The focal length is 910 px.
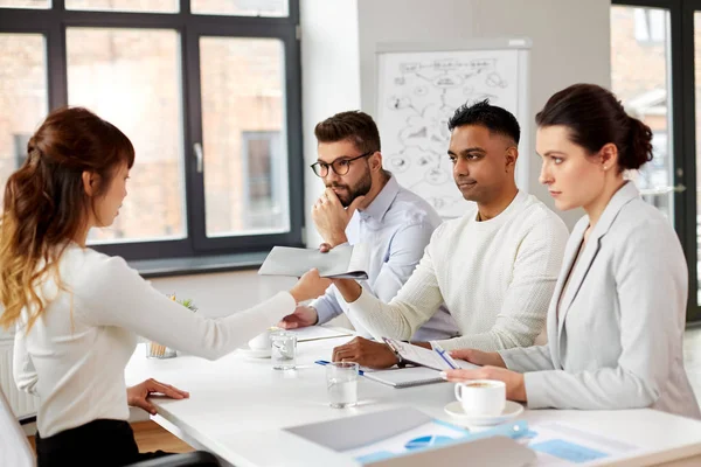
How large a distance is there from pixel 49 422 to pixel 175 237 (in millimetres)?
3197

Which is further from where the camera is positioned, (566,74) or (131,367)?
(566,74)

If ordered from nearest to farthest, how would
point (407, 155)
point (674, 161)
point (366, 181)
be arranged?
point (366, 181) → point (407, 155) → point (674, 161)

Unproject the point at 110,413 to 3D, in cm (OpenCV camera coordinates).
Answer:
(-47, 36, 179)

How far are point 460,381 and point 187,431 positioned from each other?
21.7 inches

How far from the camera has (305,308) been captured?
116 inches

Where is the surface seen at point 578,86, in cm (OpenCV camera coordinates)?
(49, -31, 194)

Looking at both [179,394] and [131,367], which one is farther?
[131,367]

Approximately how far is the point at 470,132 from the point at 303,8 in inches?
107

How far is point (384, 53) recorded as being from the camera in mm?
4555

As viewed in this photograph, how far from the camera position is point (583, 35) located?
5.27 m

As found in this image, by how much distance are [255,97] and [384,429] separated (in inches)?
144

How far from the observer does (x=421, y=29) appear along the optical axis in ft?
15.8

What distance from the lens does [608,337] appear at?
1837 mm

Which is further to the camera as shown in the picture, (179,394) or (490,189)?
(490,189)

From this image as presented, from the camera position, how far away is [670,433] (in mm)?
1589

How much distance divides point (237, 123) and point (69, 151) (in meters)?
3.26

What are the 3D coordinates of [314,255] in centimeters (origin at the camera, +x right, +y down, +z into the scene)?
(-9, 6, 233)

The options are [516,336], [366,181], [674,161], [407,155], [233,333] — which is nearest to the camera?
[233,333]

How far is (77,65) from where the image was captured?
15.3 feet

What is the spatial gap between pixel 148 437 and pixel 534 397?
2.75m

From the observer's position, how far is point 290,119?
16.8 feet

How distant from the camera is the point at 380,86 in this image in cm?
457
